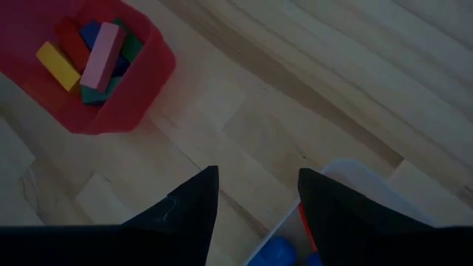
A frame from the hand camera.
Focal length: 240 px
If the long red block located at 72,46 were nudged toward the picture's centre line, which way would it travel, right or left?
Right

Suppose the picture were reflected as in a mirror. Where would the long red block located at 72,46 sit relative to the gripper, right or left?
Right

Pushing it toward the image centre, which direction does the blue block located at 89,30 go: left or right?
Right

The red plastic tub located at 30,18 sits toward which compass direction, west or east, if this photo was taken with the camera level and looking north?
West

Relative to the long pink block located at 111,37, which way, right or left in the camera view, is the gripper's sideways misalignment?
Right

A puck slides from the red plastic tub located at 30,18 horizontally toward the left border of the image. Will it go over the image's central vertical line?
No

